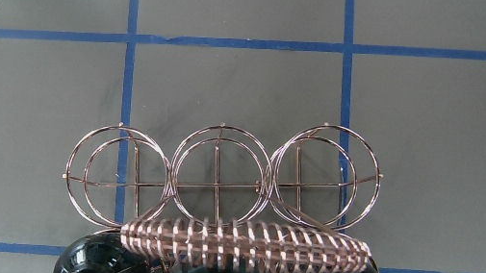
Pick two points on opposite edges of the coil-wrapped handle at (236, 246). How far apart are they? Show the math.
Real size ≈ 9.4 cm
Opposite edges: (121, 240), (371, 254)
Size in pixels = √((371 − 121)² + (254 − 240)²) = 250 px
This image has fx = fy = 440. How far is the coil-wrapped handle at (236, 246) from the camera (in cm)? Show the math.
Distance = focal length × real size / size in pixels = 440 × 9.4 / 250 = 16.5 cm
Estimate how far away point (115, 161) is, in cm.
49.0
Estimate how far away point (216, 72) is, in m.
0.488
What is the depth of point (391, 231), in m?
0.475
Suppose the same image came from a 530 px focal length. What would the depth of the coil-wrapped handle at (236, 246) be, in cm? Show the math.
Distance = focal length × real size / size in pixels = 530 × 9.4 / 250 = 19.9 cm
